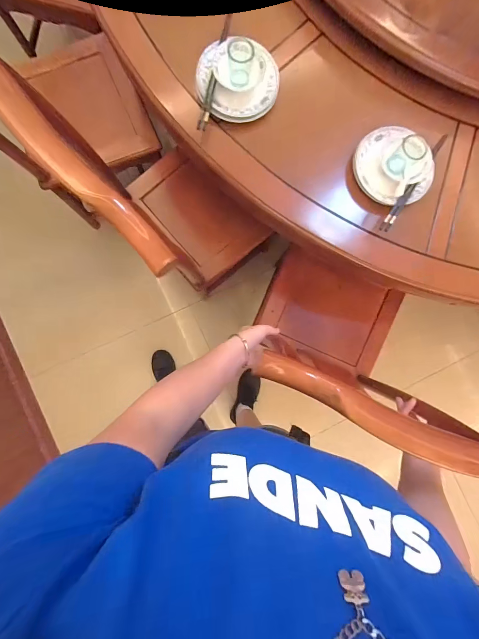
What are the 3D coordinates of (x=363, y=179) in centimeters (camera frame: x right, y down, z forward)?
(26.1, -29.4, 61.8)

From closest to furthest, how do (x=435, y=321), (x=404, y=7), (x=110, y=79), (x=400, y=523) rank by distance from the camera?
(x=400, y=523) → (x=404, y=7) → (x=110, y=79) → (x=435, y=321)

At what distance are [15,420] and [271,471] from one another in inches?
48.16

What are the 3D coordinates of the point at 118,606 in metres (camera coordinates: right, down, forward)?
(-0.054, 0.127, 0.130)

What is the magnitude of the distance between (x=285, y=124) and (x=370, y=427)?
2.698 ft

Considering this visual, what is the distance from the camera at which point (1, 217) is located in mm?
1184

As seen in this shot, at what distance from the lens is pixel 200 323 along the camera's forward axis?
4.325 feet

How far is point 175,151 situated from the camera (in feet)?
3.065

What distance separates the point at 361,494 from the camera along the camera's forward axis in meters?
0.246

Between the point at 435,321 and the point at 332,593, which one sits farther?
the point at 435,321

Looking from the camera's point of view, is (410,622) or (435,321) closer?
(410,622)

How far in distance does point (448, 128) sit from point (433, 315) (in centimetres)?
104.2

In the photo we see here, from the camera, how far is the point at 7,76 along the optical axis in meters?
0.394

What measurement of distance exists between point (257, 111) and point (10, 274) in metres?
1.170

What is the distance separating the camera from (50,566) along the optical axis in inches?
5.26

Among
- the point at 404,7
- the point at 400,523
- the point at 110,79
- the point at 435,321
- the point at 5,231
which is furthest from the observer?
the point at 435,321

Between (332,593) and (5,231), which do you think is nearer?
(332,593)

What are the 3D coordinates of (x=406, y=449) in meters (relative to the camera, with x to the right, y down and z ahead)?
(0.222, 0.173, 0.391)

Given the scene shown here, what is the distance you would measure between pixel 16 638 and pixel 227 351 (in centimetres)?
40.4

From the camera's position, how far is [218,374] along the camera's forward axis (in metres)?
0.469

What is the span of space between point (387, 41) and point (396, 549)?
863 mm

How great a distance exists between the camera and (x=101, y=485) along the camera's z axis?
0.662 ft

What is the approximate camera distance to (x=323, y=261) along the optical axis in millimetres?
944
